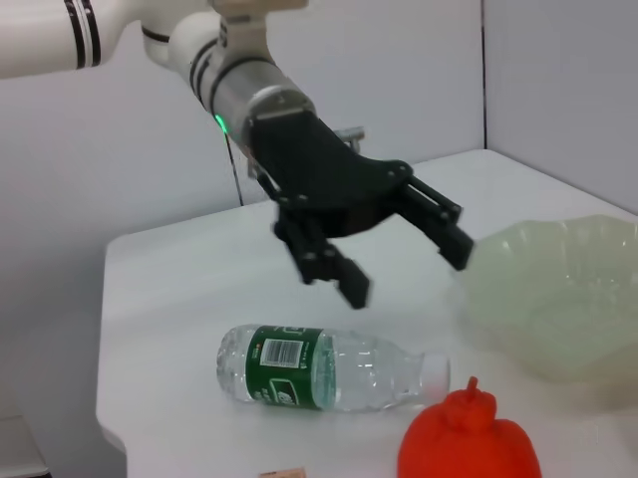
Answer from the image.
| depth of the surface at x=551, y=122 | 79.8 cm |
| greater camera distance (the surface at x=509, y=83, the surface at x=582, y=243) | the surface at x=509, y=83 |
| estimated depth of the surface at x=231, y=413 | 48.6 cm |
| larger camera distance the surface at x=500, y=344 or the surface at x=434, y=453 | the surface at x=500, y=344 |
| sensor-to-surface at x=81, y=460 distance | 101.1 cm |
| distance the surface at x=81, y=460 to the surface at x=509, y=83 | 90.3 cm |
